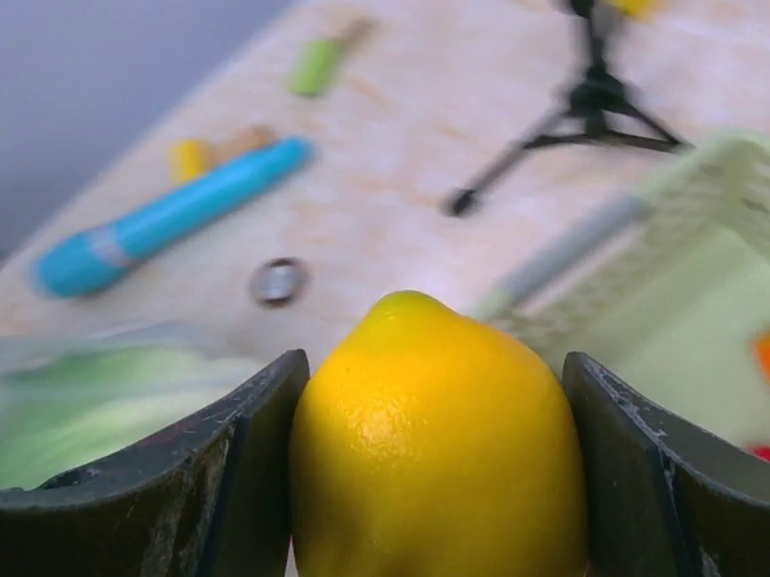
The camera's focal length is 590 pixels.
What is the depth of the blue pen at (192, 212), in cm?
45.6
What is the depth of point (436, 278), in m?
0.396
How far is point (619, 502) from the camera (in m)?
0.102
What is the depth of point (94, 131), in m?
0.568
